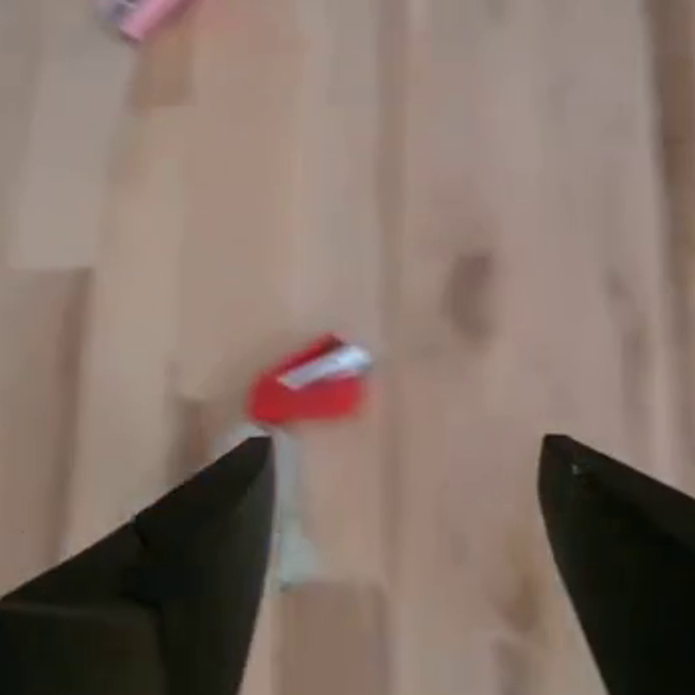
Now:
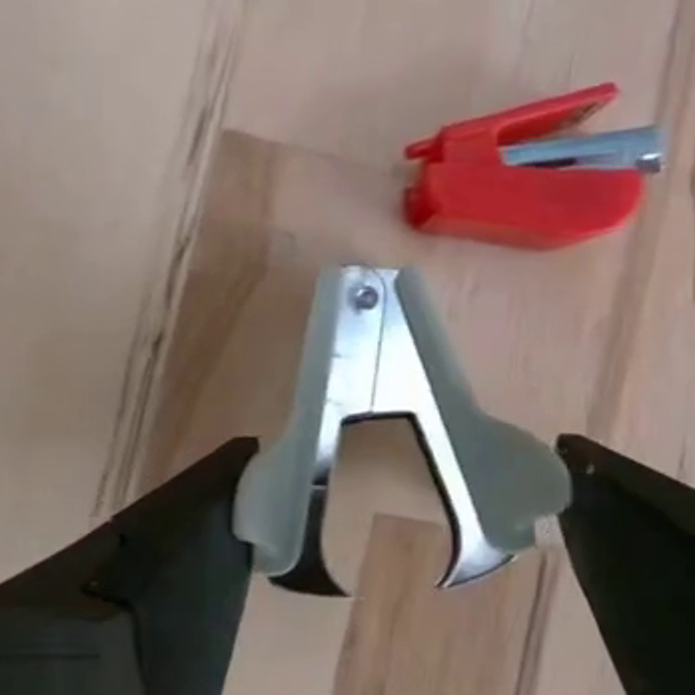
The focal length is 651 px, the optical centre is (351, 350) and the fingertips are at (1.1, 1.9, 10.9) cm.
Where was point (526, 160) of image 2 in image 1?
[300, 383]
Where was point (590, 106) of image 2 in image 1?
[325, 346]
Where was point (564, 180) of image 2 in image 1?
[322, 388]
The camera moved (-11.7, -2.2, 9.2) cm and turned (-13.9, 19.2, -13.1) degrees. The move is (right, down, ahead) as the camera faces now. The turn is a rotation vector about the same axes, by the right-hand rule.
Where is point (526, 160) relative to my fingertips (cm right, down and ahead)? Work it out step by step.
Match in image 1: (300, 383)
Lens distortion: small
With the camera's turn undone = (300, 383) rotated by (13.9, -19.2, 13.1) degrees = (75, 178)
Parallax in x = 75 - 526 = -451 px
Pixels from centre = 75 - 351 = -276 px
Depth = (focal length × move right - pixels from centre × move ahead) / parallax = (651 × (-11.7) - (-276) × 9.2) / (-451) = (-7616.7 - (-2539.2)) / (-451) = -5077.5 / (-451) = 11.3 cm
Right of the camera = (x - centre x) × depth / focal length = (526 - 351) × 11.3 / 651 = 3.0 cm
Down from the camera = (y - centre y) × depth / focal length = (160 - 350) × 11.3 / 651 = -3.3 cm
From the fingertips = (right, down, depth) - fingertips = (3.0, -3.3, 11.3) - (1.1, 1.9, 10.9) = (1.9, -5.2, 0.4) cm
If I closed now, would that point be between the fingertips? no
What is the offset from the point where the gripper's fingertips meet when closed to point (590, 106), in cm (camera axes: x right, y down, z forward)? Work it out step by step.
Match in image 1: (325, 346)
Lens distortion: small
With the camera's turn undone = (325, 346) rotated by (13.9, -19.2, 13.1) degrees = (112, 145)
Parallax in x = 112 - 590 = -478 px
Pixels from centre = 112 - 351 = -239 px
Depth = (focal length × move right - pixels from centre × move ahead) / parallax = (651 × (-11.7) - (-239) × 9.2) / (-478) = (-7616.7 - (-2198.8)) / (-478) = -5417.9 / (-478) = 11.3 cm
Right of the camera = (x - centre x) × depth / focal length = (590 - 351) × 11.3 / 651 = 4.1 cm
Down from the camera = (y - centre y) × depth / focal length = (106 - 350) × 11.3 / 651 = -4.2 cm
From the fingertips = (right, down, depth) - fingertips = (4.1, -4.2, 11.3) - (1.1, 1.9, 10.9) = (3.0, -6.1, 0.4) cm
If I closed now, would that point be between the fingertips? no
